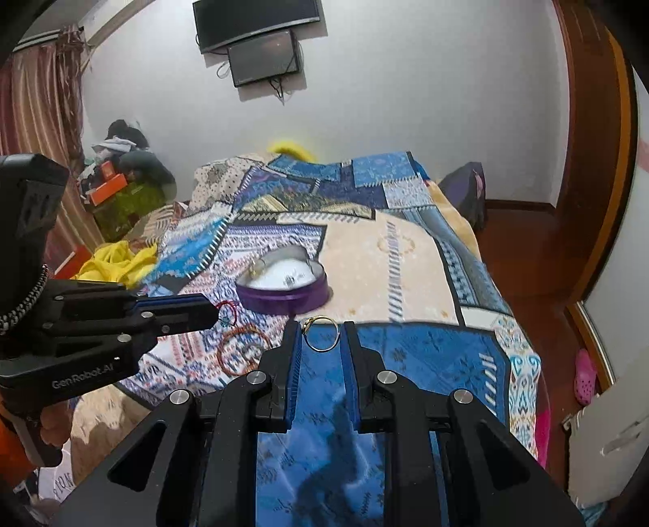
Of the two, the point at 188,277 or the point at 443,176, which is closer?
the point at 188,277

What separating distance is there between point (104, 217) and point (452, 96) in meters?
2.386

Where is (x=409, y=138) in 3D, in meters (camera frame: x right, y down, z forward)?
(0.551, -0.776, 1.272)

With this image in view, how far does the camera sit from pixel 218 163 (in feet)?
2.349

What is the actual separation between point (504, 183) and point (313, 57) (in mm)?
1489

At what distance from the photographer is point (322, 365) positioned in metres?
0.196

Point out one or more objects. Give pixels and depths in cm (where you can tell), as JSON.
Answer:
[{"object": "heart-shaped box", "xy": [284, 290], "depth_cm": 24.3}, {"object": "gold ring", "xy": [321, 335]}]

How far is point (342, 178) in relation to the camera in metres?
0.780

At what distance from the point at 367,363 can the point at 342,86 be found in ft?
4.880

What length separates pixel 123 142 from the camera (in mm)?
1200

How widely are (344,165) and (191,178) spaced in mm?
1278

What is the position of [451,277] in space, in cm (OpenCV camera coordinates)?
(15.7, 1.1, 26.2)

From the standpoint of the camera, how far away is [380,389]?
7.3 centimetres

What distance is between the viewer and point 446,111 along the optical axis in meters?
1.117

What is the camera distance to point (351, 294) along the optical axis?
10.44 inches

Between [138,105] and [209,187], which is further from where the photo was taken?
[138,105]

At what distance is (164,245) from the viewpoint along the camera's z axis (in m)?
0.713

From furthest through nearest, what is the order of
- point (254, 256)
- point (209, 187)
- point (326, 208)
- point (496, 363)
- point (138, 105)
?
point (138, 105) > point (209, 187) > point (326, 208) > point (254, 256) > point (496, 363)
